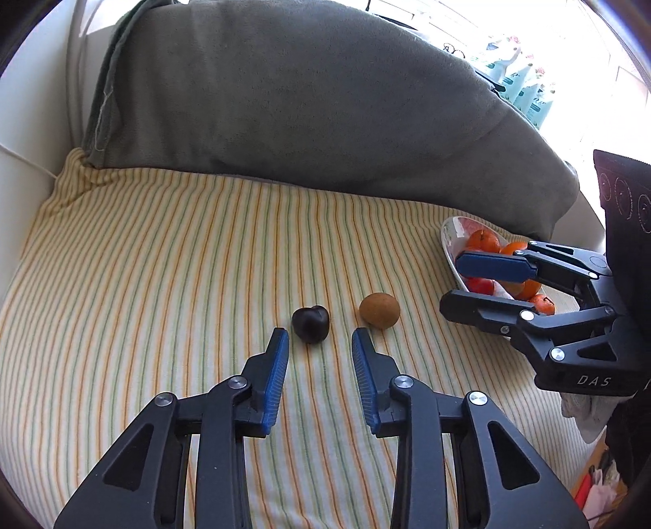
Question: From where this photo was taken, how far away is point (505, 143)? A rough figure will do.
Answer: about 23 centimetres

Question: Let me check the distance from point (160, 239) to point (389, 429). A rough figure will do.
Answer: about 19 centimetres

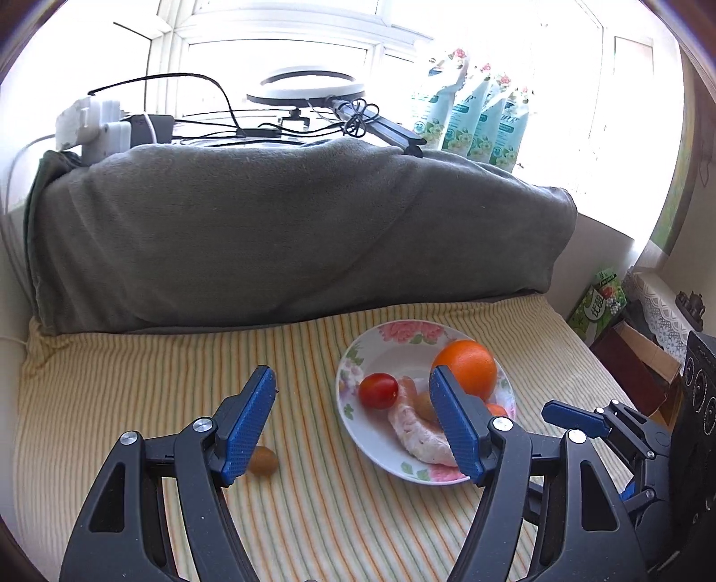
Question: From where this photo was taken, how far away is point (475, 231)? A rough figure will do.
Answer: about 31 centimetres

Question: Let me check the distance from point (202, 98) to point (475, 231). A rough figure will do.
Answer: about 95 centimetres

